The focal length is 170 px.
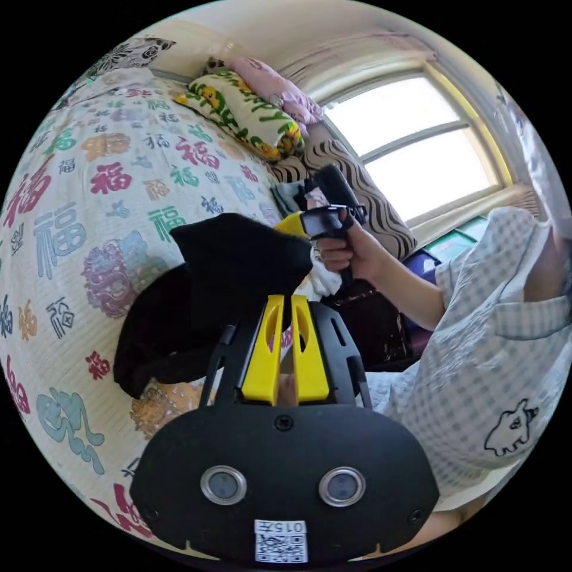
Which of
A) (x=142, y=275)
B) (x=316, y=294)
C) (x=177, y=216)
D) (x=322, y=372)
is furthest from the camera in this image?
(x=316, y=294)

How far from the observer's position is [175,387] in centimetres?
23.7

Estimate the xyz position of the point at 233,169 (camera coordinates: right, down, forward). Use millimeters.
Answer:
(-246, -550, 608)

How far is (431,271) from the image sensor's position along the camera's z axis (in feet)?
2.33

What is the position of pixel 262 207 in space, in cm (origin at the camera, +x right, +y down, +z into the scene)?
(-11.5, -38.0, 68.7)

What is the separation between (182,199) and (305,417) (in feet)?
1.74

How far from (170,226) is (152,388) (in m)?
0.35

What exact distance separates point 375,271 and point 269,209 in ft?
2.06

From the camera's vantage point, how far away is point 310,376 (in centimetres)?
6.7

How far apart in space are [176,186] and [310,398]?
1.850 feet

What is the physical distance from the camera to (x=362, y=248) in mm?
243

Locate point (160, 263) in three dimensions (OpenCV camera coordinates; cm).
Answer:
(-26.9, -6.0, 28.9)

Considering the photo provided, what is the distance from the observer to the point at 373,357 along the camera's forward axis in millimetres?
983

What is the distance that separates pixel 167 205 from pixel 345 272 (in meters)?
0.45

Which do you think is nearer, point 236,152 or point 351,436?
point 351,436

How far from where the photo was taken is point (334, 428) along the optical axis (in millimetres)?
43

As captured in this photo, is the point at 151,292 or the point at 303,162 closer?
the point at 151,292

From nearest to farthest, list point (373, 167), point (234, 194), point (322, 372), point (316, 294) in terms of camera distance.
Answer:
point (322, 372) < point (234, 194) < point (316, 294) < point (373, 167)

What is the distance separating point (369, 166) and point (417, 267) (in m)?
1.03

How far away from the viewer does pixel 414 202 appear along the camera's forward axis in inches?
43.76

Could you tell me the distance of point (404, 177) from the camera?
3.474 feet

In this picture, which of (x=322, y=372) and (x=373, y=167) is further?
(x=373, y=167)

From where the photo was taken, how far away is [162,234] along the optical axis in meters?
0.31
